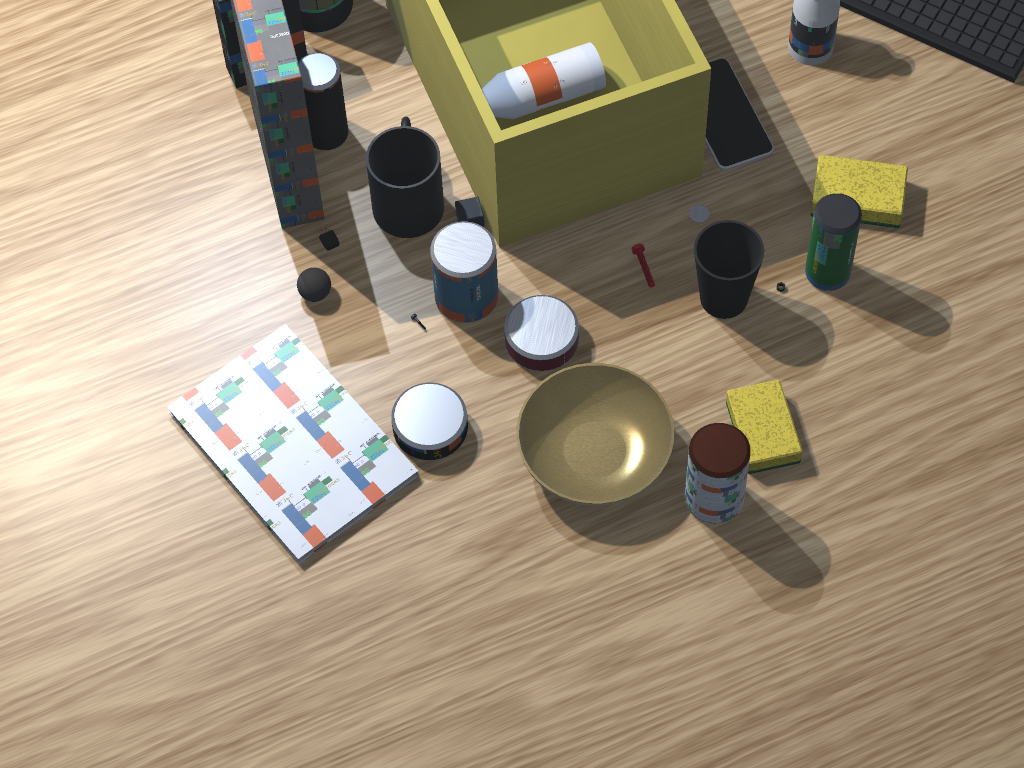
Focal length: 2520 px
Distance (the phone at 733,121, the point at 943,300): 0.34 metres
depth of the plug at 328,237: 2.96 metres
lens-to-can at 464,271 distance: 2.81 metres
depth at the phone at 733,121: 3.02 metres
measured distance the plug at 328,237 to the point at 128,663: 0.57 metres
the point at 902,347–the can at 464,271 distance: 0.51 metres
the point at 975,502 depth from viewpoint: 2.79 metres
